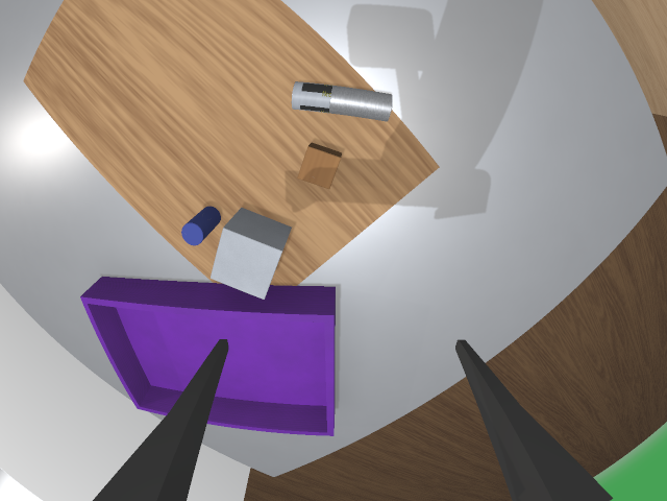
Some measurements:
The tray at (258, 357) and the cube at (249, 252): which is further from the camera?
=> the tray
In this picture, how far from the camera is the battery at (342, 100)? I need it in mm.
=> approx. 206 mm
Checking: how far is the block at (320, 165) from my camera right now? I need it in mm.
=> approx. 223 mm
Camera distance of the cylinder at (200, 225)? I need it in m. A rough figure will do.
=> approx. 0.23 m
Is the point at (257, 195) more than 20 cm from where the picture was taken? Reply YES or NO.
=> YES
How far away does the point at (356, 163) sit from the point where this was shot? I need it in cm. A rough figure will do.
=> approx. 25 cm
